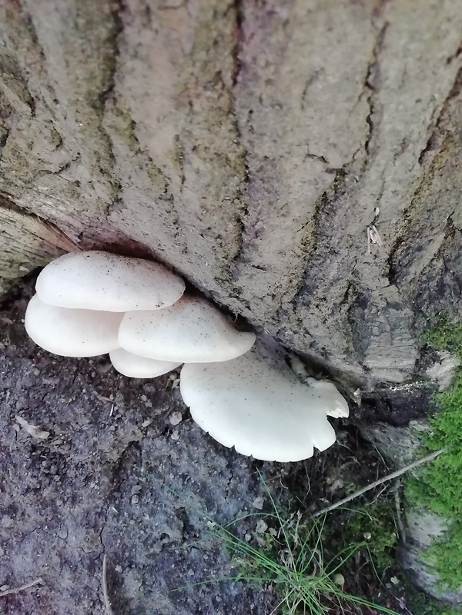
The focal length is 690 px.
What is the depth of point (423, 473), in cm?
42.0
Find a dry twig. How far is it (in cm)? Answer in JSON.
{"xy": [382, 480], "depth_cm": 42.9}
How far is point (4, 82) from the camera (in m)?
0.293
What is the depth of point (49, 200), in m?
0.348
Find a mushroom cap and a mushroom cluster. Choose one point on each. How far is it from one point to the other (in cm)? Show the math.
Mushroom cap: at (258, 407), depth ≈ 38.9 cm
Mushroom cluster: at (177, 338), depth ≈ 36.1 cm
Difference in the image plane ≈ 5.9 cm
Depth difference = 38.9 - 36.1 = 2.8 cm
Distance = sqrt(difference in the image plane^2 + depth difference^2) = sqrt(5.9^2 + 2.8^2) = 6.5 cm
